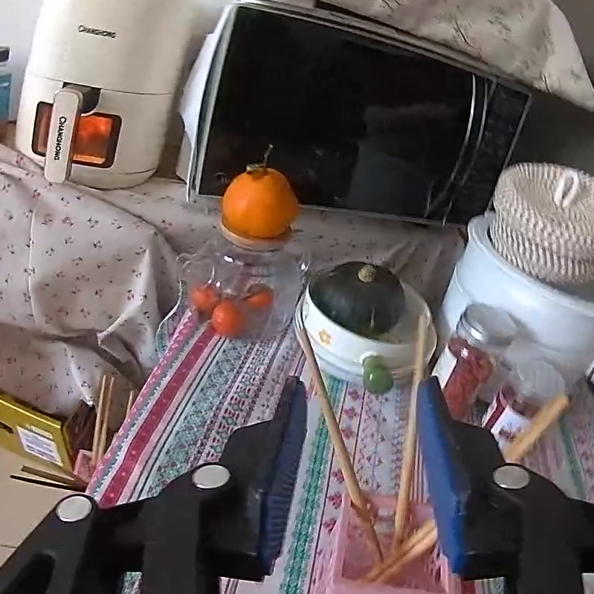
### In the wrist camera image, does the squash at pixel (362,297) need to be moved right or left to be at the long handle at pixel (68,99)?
left

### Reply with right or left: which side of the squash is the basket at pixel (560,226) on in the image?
right

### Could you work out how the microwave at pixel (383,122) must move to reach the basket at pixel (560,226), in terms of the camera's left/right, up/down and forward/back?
right by 17.5 cm, then down by 15.5 cm, then back by 15.0 cm

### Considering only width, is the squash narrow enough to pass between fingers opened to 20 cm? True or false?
true

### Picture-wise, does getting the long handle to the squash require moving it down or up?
down

